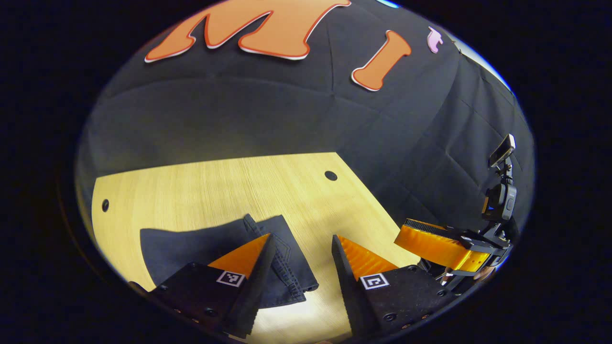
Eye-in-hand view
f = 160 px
[request] So is the spot at pixel (331, 190) further from the camera than 30 centimeters, would you say?
[reply] Yes
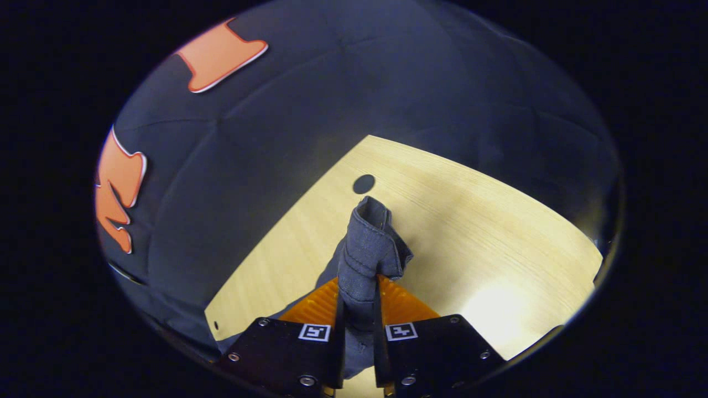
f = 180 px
[request] So is the spot at pixel (256, 246) further from the camera than 75 centimeters, would you say?
[reply] No
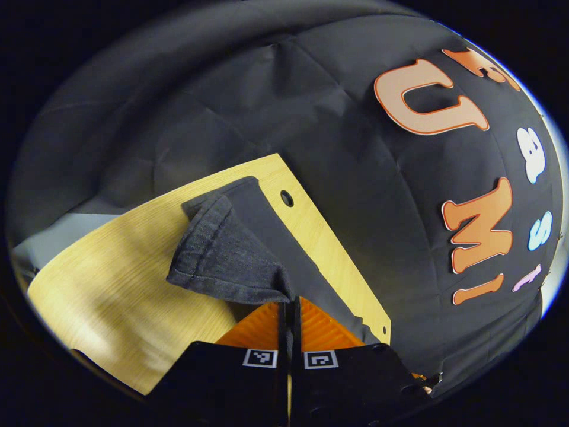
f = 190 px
[request] So is the spot at pixel (216, 106) further from the camera than 40 centimeters, would you say?
[reply] Yes
